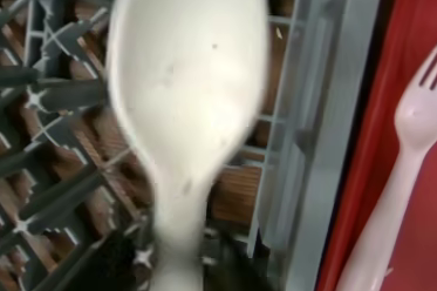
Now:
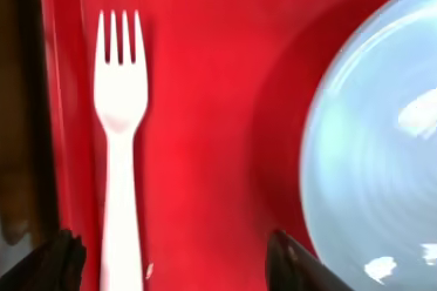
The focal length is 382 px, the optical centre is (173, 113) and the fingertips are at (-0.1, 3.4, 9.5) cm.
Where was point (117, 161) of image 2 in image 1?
[403, 177]
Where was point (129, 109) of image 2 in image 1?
[428, 131]
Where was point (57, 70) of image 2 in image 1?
[384, 84]
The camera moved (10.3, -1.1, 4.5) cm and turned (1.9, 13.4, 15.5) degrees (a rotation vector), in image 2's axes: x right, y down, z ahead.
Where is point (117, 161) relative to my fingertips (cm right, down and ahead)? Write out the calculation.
In image 1: (403, 177)
Lens distortion: small
Corrected for the turn = (403, 177) rotated by (-1.9, -13.4, -15.5) degrees = (305, 136)
Disparity in x = 305 − 117 = 188 px
Pixels from centre = 305 − 173 = 132 px
Depth = (focal length × move right − pixels from centre × move ahead) / disparity = (382 × 10.3 − 132 × 4.5) / 188 = (3934.6 − 594) / 188 = 3340.6 / 188 = 17.8 cm
Right of the camera = (x − centre x) × depth / focal length = (117 − 173) × 17.8 / 382 = -2.6 cm
Down from the camera = (y − centre y) × depth / focal length = (161 − 113) × 17.8 / 382 = 2.2 cm
From the fingertips = (right, down, depth) − fingertips = (-2.6, 2.2, 17.8) − (-0.1, 3.4, 9.5) = (-2.5, -1.2, 8.3) cm
Between the fingers? no
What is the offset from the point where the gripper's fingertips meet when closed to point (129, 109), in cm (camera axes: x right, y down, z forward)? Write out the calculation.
In image 1: (428, 131)
Lens distortion: small
Corrected for the turn = (428, 131) rotated by (-1.9, -13.4, -15.5) degrees = (313, 91)
Disparity in x = 313 − 129 = 184 px
Pixels from centre = 313 − 173 = 140 px
Depth = (focal length × move right − pixels from centre × move ahead) / disparity = (382 × 10.3 − 140 × 4.5) / 184 = (3934.6 − 630) / 184 = 3304.6 / 184 = 18.0 cm
Right of the camera = (x − centre x) × depth / focal length = (129 − 173) × 18.0 / 382 = -2.1 cm
Down from the camera = (y − centre y) × depth / focal length = (109 − 113) × 18.0 / 382 = -0.2 cm
From the fingertips = (right, down, depth) − fingertips = (-2.1, -0.2, 18.0) − (-0.1, 3.4, 9.5) = (-2.0, -3.6, 8.5) cm
Between the fingers? no
